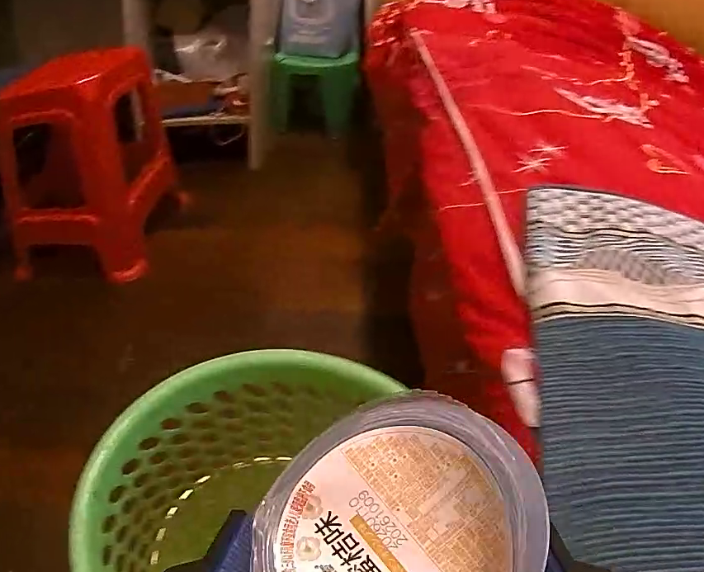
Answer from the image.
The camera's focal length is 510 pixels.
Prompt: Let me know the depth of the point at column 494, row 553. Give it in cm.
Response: Approximately 8.7 cm.

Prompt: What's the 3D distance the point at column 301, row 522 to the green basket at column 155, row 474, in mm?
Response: Approximately 300 mm.

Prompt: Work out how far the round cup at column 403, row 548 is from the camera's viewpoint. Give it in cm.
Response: Approximately 9.2 cm.

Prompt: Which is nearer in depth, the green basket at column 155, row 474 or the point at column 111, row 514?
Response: The point at column 111, row 514.

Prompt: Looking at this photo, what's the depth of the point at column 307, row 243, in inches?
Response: Approximately 47.2 in.

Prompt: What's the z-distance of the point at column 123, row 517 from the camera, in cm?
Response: Approximately 31.1 cm.

